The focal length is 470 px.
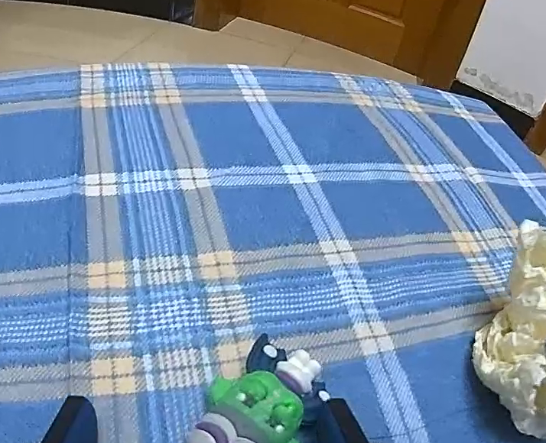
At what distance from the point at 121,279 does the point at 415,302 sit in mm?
107

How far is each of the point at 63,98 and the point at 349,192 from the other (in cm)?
15.0

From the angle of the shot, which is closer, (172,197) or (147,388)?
(147,388)

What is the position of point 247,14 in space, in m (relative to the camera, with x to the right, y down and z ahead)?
(-0.085, -0.880, 1.852)

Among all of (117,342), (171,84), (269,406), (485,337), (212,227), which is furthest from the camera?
(171,84)

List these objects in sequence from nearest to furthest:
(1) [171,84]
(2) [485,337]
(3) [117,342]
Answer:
1. (3) [117,342]
2. (2) [485,337]
3. (1) [171,84]

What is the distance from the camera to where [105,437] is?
4.37 inches

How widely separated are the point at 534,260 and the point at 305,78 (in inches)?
7.22

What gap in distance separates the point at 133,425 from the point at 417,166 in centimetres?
18.9

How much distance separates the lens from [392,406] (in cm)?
13.7

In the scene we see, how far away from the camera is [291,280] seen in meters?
0.165

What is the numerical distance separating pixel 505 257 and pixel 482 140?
4.41 inches

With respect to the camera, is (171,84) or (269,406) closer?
(269,406)

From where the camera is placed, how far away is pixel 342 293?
0.543ft

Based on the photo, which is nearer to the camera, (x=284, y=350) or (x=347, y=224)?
(x=284, y=350)

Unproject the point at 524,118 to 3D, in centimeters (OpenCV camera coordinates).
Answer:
(95.7, -41.5, 157.4)

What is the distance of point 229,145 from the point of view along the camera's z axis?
0.215 m

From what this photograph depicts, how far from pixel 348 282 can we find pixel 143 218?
0.080m

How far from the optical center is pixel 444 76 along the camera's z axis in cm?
158.6

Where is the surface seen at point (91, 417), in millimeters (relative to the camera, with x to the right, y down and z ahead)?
(-46, 50, 106)

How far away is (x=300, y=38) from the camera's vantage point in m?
1.814

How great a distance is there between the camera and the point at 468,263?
0.193 metres

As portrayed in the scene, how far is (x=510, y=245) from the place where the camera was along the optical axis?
210 mm
